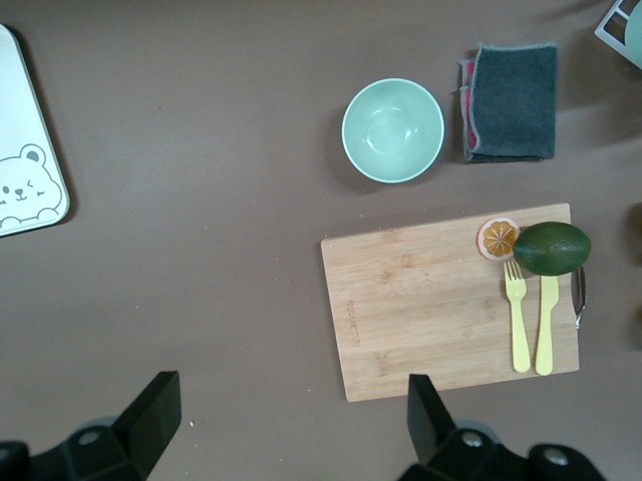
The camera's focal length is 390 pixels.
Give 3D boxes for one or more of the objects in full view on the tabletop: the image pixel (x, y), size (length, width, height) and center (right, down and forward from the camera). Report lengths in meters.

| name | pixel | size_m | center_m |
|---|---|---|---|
| dark teal folded cloth | [509, 97] | [0.139, 0.116, 0.040] | [0.234, -0.170, 0.475] |
| mint green bowl | [393, 129] | [0.117, 0.116, 0.049] | [0.086, -0.133, 0.483] |

